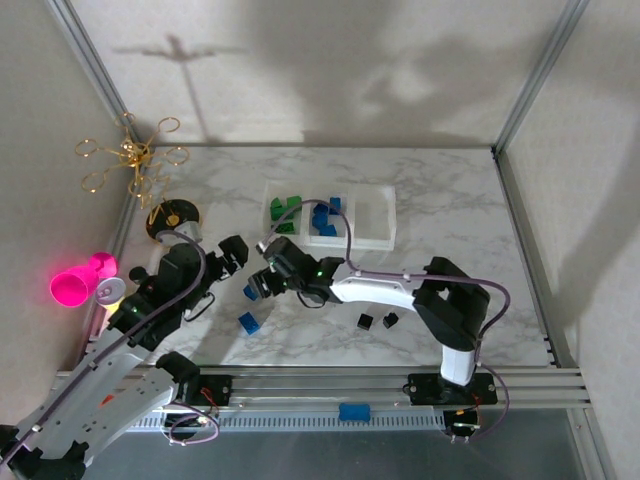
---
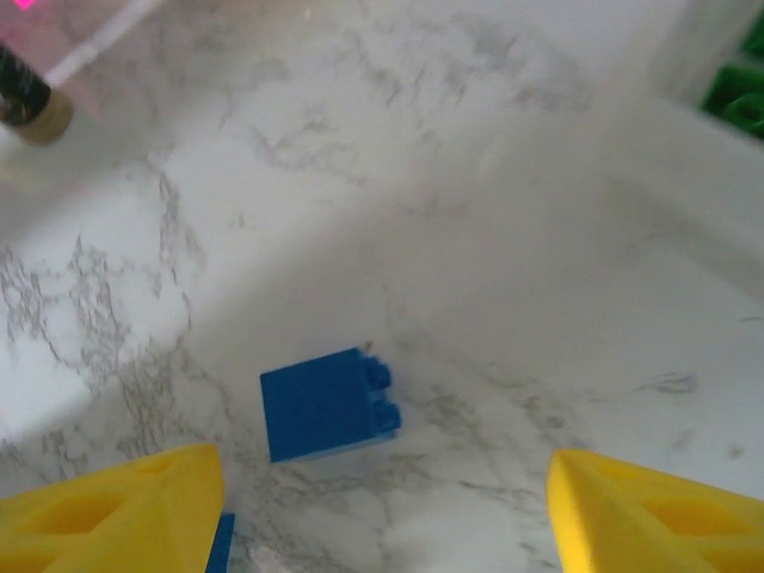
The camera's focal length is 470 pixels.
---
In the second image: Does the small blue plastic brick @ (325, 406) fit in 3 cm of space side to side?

Nope.

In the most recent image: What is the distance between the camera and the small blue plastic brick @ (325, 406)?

About 16.1 cm.

